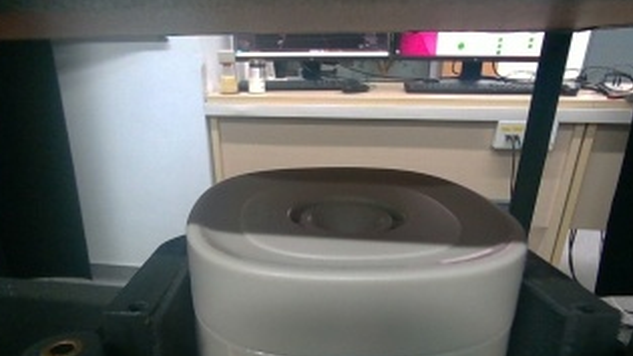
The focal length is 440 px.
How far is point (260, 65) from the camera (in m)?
1.557
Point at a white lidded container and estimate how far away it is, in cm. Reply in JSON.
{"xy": [354, 284], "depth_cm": 5.9}
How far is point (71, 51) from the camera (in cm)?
144.7
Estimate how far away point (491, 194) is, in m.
1.447
